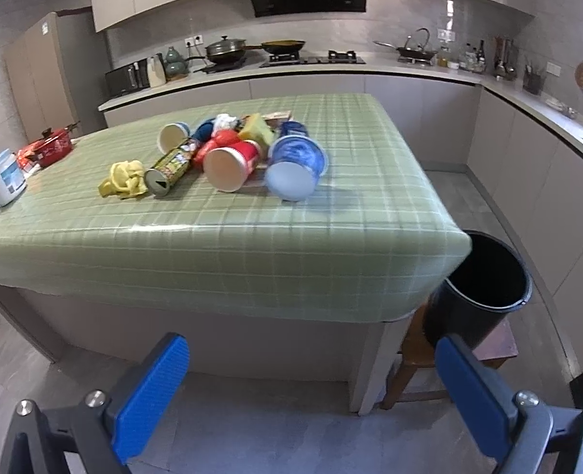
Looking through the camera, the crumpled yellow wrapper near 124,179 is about 0.437 m away.
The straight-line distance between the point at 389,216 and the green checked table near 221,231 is 0.200 m.
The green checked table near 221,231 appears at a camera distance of 0.349 m.
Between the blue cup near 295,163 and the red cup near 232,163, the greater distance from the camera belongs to the red cup.
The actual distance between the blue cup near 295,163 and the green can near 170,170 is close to 0.208 m.
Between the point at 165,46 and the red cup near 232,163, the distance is 2.343 m.
